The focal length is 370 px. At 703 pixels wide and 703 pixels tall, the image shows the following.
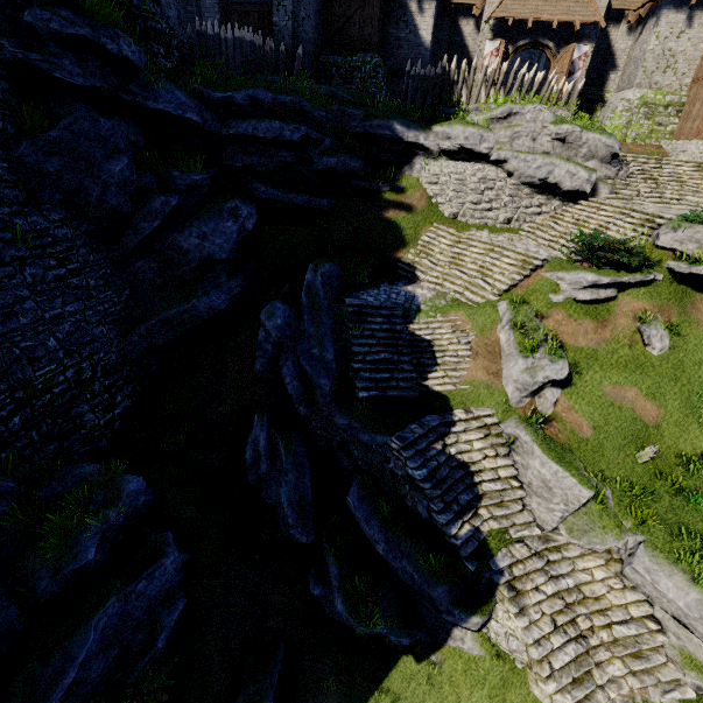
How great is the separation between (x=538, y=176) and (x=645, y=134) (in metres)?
11.1

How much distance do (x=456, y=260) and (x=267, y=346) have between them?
933 centimetres

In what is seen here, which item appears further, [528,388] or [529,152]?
[529,152]

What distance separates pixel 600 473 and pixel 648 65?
24285 mm

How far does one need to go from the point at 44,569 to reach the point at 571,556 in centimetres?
1344

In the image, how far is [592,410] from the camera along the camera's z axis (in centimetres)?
1237

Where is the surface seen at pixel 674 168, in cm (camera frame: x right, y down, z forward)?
(1644, -928, 1902)

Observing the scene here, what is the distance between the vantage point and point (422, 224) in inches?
725

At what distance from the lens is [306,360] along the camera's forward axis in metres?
12.7

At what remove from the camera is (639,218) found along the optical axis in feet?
49.3

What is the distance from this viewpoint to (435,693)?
1000cm

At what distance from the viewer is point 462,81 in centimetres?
1883

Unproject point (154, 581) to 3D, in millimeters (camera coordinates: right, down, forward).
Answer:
(-5054, 5913, 9525)

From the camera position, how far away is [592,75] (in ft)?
79.5

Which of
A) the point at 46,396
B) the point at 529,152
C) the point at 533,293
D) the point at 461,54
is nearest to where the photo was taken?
the point at 46,396

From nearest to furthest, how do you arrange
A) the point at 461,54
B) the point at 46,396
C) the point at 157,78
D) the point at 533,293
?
the point at 46,396 < the point at 157,78 < the point at 533,293 < the point at 461,54

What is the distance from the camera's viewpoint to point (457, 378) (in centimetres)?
1322

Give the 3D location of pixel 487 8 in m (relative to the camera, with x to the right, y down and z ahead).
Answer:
(7.81, -19.55, 21.57)

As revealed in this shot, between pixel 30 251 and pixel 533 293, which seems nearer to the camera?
pixel 30 251

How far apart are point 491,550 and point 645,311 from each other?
10222 mm

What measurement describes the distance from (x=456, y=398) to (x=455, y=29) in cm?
2569

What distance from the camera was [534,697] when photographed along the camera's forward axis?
9078mm

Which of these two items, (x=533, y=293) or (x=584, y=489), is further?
(x=533, y=293)
